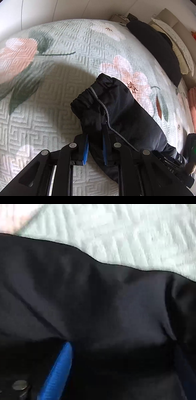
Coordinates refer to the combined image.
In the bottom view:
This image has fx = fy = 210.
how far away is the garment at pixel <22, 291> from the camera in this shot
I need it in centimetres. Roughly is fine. Measured from the camera, the garment at pixel <22, 291> is 13 cm away.
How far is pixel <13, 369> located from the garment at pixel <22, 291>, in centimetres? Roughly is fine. The actual distance between pixel <13, 369> and the garment at pixel <22, 291> is close to 5 cm.
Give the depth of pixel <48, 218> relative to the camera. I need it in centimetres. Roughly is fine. Pixel <48, 218> lies at roughly 16 cm from the camera.
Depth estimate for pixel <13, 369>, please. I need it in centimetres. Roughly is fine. The camera sees pixel <13, 369> at a depth of 13 cm.
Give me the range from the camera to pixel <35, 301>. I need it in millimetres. The camera is separated from pixel <35, 301> by 131 mm.
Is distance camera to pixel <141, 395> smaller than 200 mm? yes
